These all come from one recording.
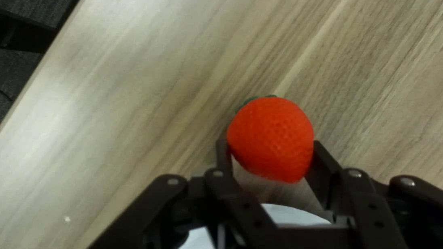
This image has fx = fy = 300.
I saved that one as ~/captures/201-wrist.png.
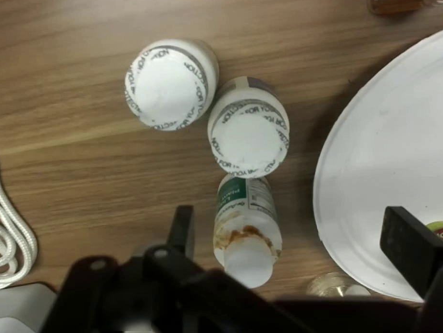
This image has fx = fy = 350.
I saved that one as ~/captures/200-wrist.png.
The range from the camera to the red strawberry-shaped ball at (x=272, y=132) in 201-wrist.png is 0.14 meters.
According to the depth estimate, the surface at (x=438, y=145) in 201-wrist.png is 0.22 meters from the camera.
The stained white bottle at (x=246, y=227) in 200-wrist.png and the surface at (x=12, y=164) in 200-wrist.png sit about 0.20 meters from each other.
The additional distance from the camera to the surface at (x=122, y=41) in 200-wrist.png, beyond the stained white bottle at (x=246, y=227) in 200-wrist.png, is 0.04 meters.
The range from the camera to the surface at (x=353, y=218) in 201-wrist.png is 0.09 meters.
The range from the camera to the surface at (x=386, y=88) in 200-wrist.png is 0.22 meters.
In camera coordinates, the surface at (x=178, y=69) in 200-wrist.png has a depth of 0.17 meters.
